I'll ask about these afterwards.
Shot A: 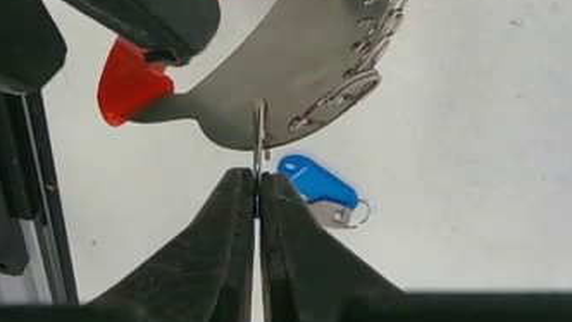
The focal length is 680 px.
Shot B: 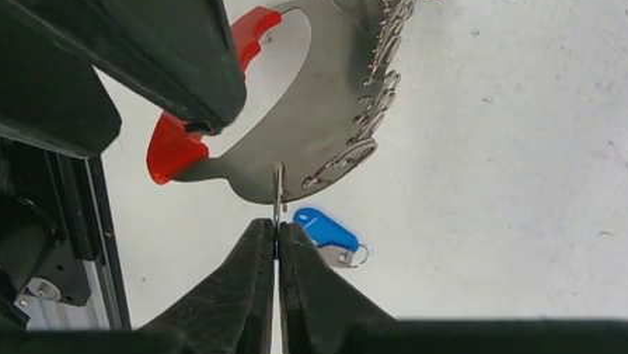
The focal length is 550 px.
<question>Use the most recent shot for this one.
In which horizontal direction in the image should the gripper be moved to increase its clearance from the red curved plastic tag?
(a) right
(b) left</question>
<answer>a</answer>
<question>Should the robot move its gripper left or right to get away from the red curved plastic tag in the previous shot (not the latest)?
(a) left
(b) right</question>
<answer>b</answer>
